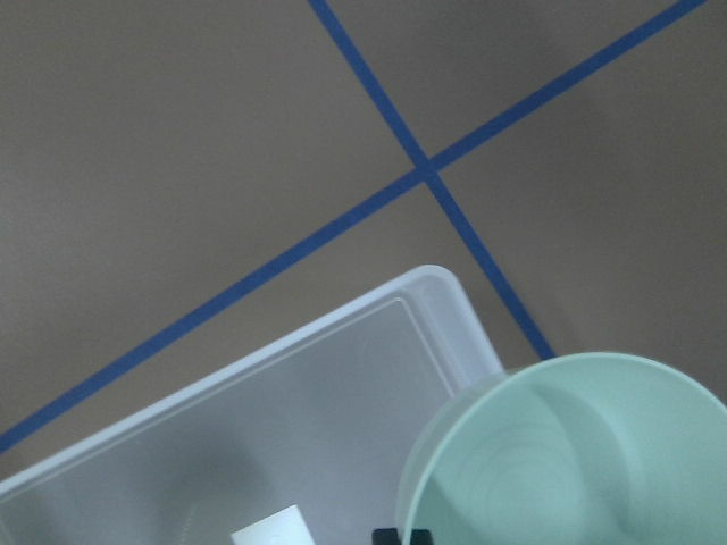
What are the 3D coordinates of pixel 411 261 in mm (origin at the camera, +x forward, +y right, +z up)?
(338, 30, 9)

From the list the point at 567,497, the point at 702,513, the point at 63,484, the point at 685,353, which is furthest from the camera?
the point at 685,353

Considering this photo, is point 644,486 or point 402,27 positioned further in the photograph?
point 402,27

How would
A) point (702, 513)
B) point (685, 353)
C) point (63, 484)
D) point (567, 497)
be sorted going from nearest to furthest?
point (702, 513), point (567, 497), point (63, 484), point (685, 353)

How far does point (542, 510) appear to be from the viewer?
0.223m

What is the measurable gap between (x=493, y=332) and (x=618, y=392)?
130mm

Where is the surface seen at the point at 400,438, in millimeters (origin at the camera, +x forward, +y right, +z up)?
(333, 23, -103)

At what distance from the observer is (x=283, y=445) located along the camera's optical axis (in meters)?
0.329

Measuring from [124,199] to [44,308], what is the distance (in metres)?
0.083

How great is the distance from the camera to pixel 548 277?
34.2cm

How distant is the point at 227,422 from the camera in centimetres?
32.8

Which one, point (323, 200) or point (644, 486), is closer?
point (644, 486)

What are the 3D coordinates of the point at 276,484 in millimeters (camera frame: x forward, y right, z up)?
(328, -54, -130)

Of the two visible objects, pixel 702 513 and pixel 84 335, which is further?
pixel 84 335

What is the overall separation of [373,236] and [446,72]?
0.117m

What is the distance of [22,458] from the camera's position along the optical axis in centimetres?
32.3

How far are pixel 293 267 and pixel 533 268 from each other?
154 mm

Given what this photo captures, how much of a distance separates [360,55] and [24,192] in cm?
22.7

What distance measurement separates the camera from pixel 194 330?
0.330 metres

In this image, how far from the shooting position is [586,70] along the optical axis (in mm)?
346

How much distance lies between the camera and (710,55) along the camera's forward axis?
1.148 ft

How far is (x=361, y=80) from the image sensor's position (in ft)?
1.110

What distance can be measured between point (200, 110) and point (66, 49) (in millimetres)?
92
